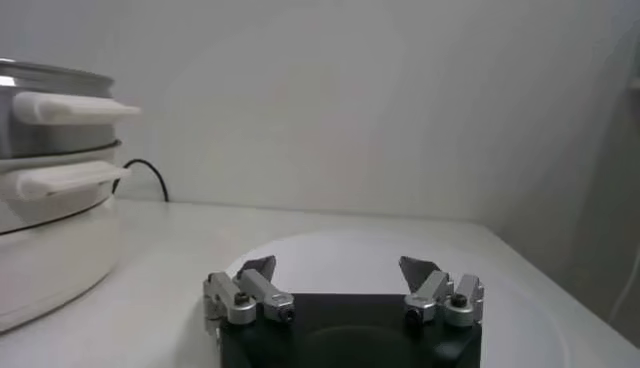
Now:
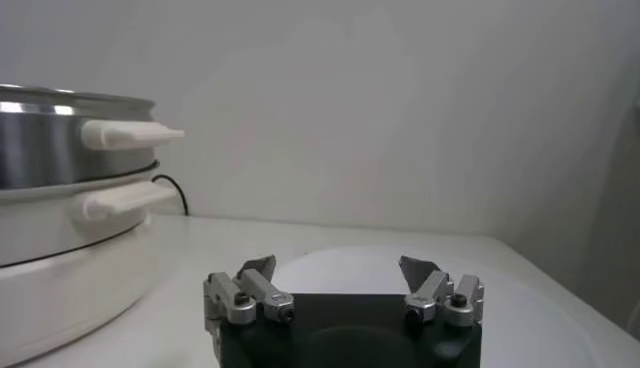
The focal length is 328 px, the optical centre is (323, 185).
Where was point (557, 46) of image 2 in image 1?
[547, 26]
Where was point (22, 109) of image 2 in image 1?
out of view
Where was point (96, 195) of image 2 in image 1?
[33, 172]
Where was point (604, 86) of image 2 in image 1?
[595, 68]
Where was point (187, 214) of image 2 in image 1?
[166, 200]
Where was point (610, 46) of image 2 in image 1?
[602, 26]
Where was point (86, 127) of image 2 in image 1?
[18, 98]
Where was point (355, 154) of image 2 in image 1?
[337, 138]
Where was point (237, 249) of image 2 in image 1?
[211, 235]
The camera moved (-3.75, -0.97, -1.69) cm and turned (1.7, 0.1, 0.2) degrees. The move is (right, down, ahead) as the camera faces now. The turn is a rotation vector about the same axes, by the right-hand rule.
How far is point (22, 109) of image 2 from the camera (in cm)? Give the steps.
Same point in image 1: out of view, so can't triangulate
Depth ≈ 23.4 cm
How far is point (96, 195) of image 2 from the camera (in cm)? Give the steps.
Same point in image 1: (33, 172)
Lens distortion: small
With the camera's turn undone = (33, 172) rotated by (-1.7, -0.1, -0.2) degrees = (32, 183)
Shift in x = 32 − 96 = -64 px
Pixels from centre = 32 − 323 = -291 px
Depth = (focal length × move right − pixels from centre × move ahead) ÷ shift = (328 × (-3.75) − (-291) × (-1.69)) ÷ (-64) = (-1230 − 491.79) ÷ (-64) = -1721.79 ÷ (-64) = 26.9 cm
